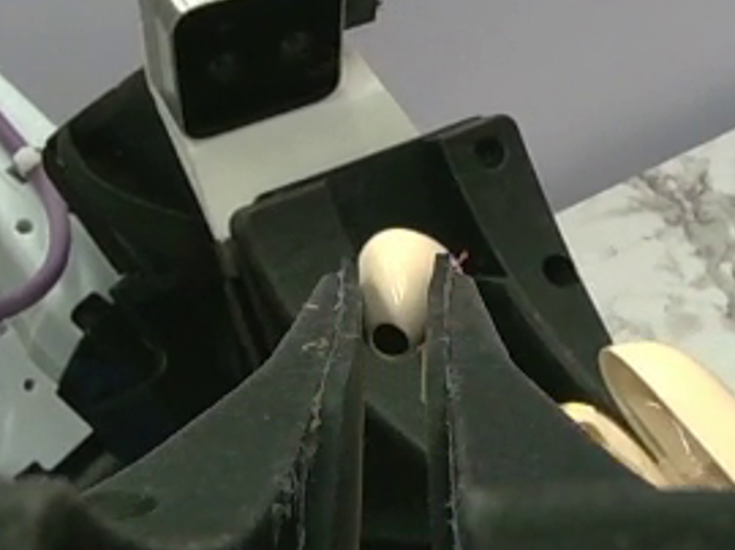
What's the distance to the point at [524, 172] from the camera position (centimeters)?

That's 24.9 cm.

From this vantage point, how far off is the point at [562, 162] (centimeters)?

That's 86.3 cm.

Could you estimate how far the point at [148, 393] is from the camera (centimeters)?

I'd say 35.9 cm.

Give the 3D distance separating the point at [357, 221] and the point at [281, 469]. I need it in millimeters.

Best guess: 163 mm.

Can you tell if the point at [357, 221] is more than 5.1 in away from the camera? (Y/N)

Y

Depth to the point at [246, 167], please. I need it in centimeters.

Around 25.3 cm.

